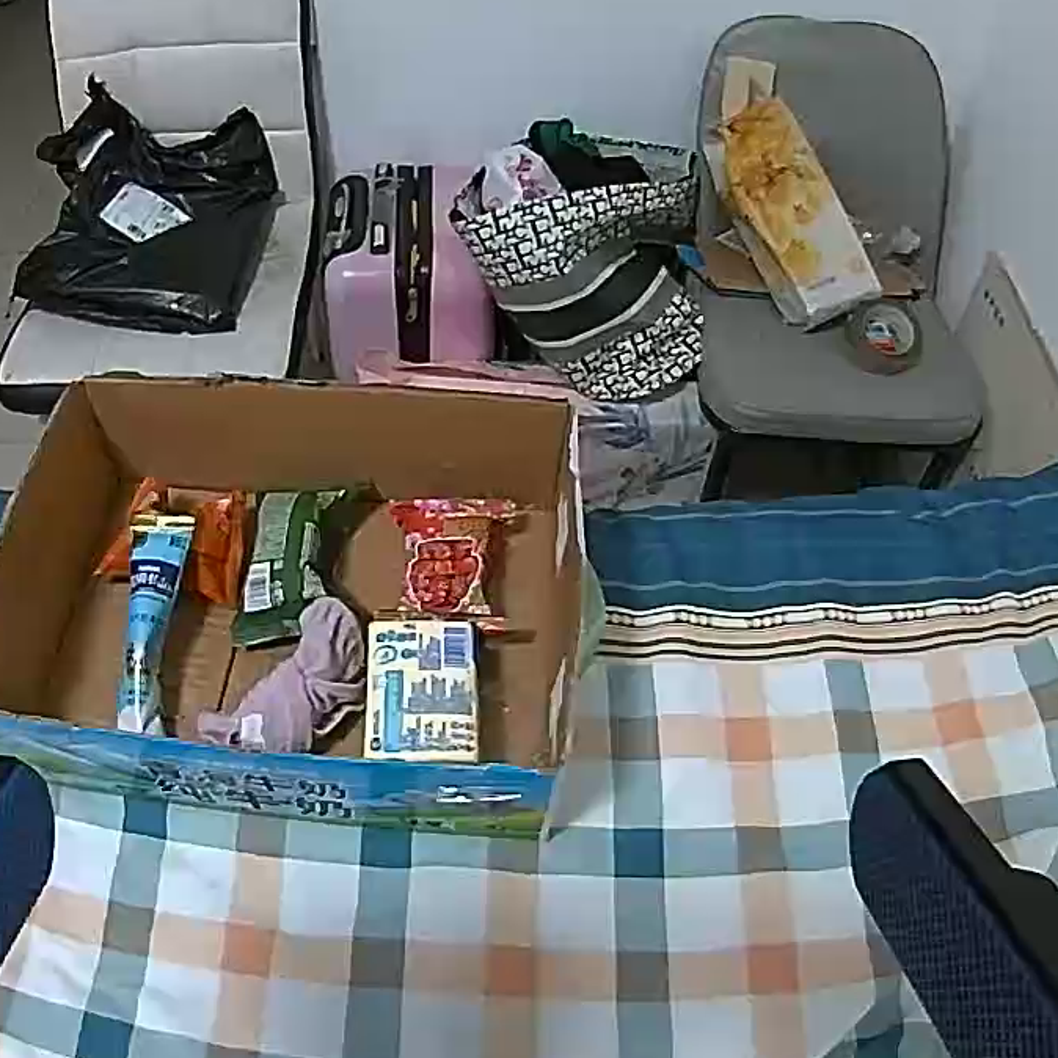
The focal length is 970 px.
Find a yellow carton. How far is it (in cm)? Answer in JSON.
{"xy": [426, 688], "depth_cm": 53.4}
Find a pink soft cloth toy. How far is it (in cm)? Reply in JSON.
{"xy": [300, 680], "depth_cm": 55.1}
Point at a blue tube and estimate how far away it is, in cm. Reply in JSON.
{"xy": [151, 609], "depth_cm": 57.2}
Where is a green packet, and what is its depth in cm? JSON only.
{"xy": [284, 562], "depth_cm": 60.1}
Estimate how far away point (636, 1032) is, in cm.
45.2
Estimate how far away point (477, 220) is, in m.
1.18
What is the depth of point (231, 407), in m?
0.63
